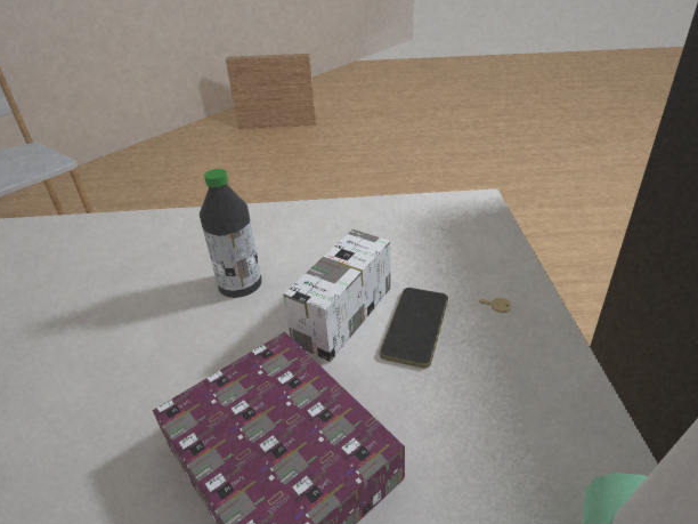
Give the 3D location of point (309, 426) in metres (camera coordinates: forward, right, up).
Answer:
(0.521, -0.039, -0.167)

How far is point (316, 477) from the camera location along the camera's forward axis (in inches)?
18.81

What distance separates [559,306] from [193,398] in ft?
1.676

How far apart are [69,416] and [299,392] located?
0.291 meters

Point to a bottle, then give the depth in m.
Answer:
[229,238], 0.713 m

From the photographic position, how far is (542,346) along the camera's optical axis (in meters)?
0.662

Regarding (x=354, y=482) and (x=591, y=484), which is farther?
(x=354, y=482)

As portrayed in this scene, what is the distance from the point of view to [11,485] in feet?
1.840

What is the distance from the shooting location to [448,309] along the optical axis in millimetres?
729

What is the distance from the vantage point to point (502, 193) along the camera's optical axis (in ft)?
8.886

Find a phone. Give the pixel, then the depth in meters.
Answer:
(414, 328), 0.693 meters

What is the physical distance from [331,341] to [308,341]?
3.5 centimetres

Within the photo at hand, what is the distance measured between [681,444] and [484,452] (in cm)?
27.9

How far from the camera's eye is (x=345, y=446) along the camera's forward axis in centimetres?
50.0

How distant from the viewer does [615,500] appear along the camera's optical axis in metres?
0.375

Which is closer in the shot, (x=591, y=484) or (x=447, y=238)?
(x=591, y=484)

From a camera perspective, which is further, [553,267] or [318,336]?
[553,267]

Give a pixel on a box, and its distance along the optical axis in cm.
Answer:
[281,456], 49.8 cm

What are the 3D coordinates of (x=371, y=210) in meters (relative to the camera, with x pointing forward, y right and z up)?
(0.960, 0.044, 0.100)

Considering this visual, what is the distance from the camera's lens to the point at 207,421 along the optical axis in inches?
21.04
